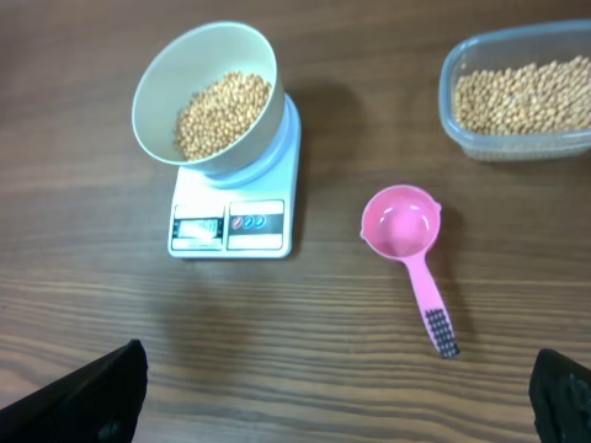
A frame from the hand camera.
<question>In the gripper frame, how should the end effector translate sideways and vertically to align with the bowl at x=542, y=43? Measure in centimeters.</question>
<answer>right 18.5 / up 6.8</answer>
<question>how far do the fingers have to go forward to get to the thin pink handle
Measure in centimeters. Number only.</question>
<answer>22.3</answer>
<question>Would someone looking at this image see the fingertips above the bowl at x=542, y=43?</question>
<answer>No</answer>
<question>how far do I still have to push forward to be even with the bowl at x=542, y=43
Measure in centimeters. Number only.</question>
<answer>32.9</answer>
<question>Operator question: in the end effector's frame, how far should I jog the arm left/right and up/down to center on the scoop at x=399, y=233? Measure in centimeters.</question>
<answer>right 5.8 / down 10.5</answer>
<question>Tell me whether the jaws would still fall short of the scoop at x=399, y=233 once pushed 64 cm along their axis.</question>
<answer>No</answer>
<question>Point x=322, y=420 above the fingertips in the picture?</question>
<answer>No</answer>
